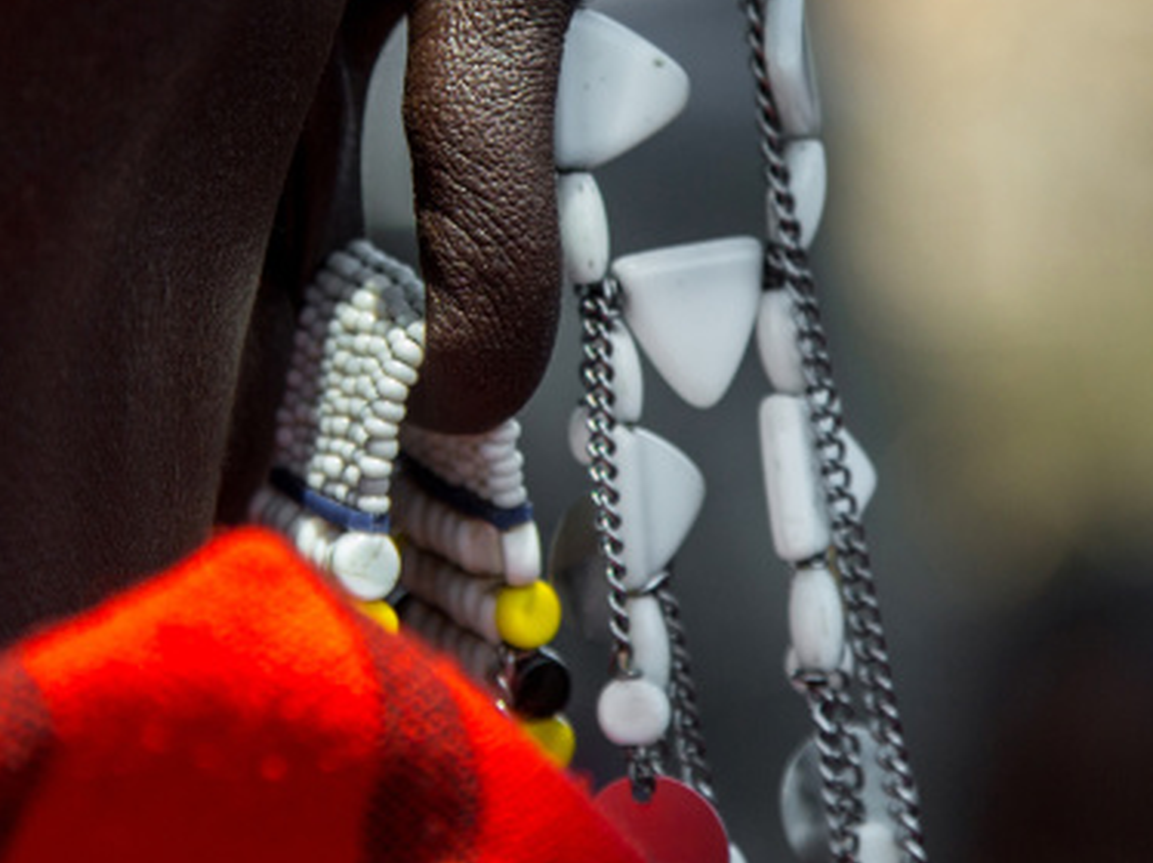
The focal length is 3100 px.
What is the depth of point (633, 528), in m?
0.272
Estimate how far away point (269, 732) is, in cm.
17.6
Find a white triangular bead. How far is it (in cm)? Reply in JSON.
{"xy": [695, 309], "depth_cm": 27.6}
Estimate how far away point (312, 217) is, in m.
0.262
